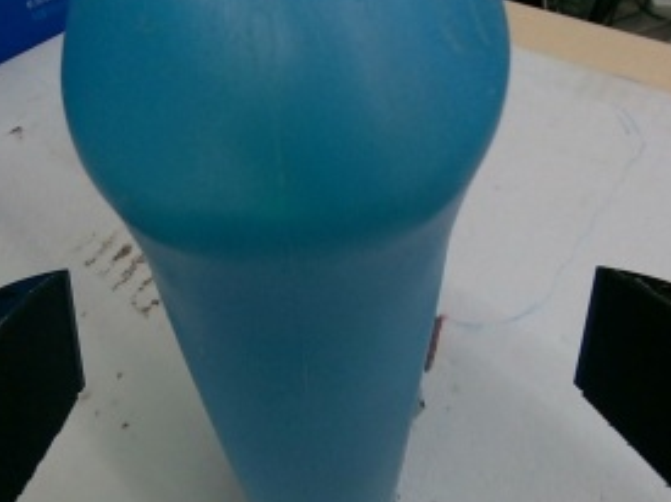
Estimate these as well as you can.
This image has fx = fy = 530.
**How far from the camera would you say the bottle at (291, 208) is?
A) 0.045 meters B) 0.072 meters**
A)

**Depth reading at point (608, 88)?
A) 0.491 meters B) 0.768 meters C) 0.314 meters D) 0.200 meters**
C)

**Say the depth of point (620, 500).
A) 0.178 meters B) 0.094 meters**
A)

